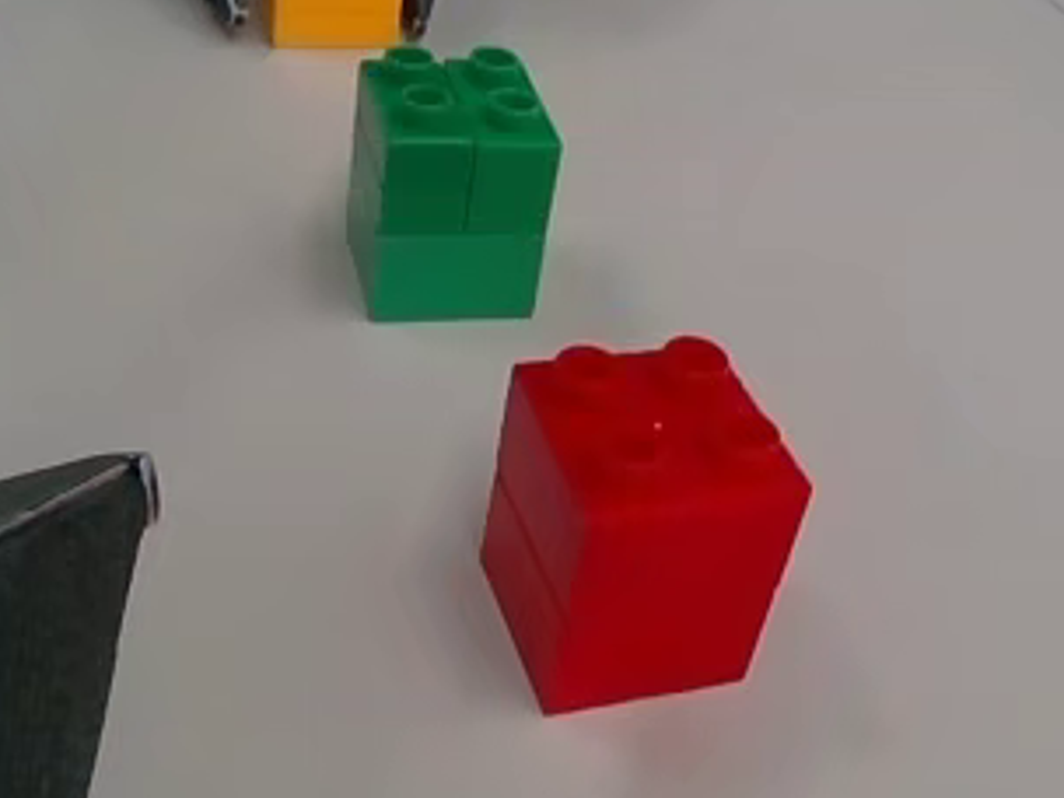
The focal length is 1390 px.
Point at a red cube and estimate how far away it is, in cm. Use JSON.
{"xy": [652, 498], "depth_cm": 17.2}
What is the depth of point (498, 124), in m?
0.239
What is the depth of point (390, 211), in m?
0.239
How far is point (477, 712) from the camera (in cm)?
19.1
